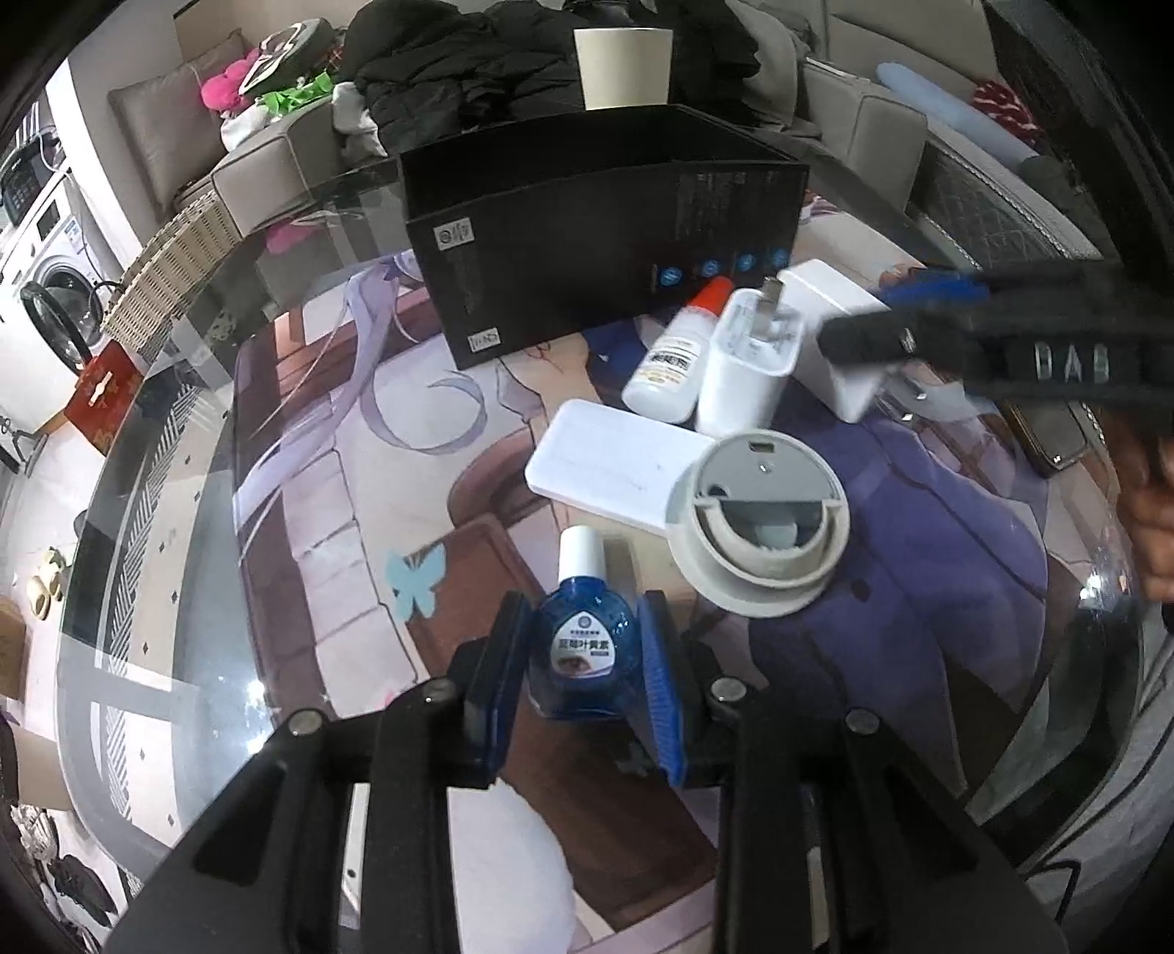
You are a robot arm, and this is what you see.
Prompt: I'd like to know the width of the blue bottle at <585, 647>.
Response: 25 mm

